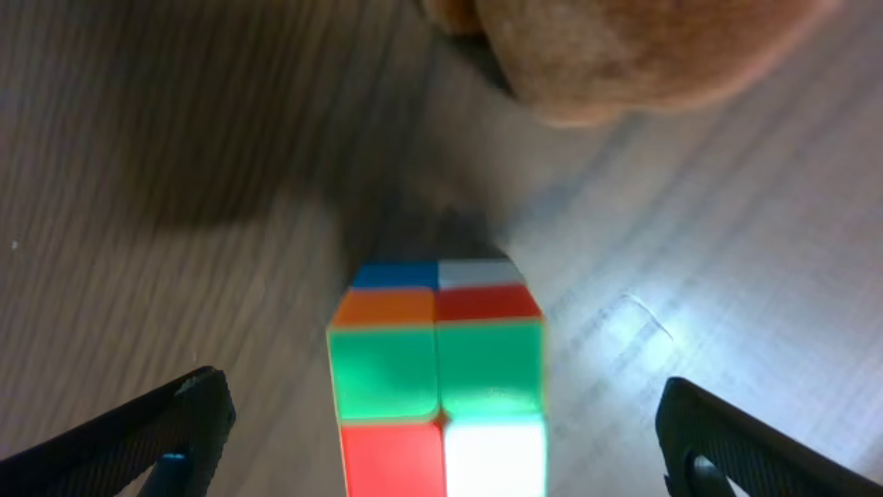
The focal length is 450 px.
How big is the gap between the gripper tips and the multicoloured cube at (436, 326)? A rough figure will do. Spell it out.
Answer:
two centimetres
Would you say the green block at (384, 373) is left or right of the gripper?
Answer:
left
